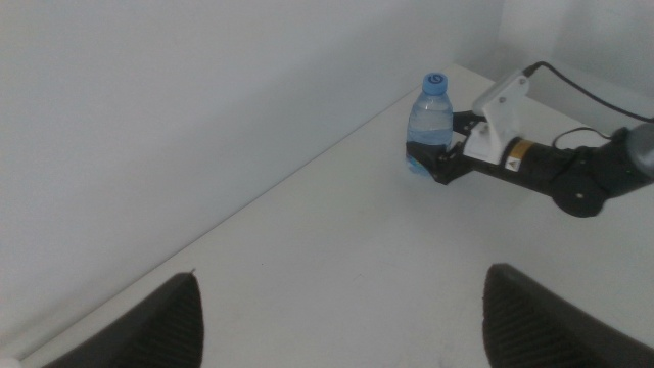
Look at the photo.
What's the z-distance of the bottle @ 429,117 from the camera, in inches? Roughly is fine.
25 in
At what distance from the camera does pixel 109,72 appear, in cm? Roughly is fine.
46 cm
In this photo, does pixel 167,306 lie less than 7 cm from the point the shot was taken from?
No
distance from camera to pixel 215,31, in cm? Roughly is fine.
52 cm
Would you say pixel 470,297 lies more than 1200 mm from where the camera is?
No
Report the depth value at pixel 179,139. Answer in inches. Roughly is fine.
22 in
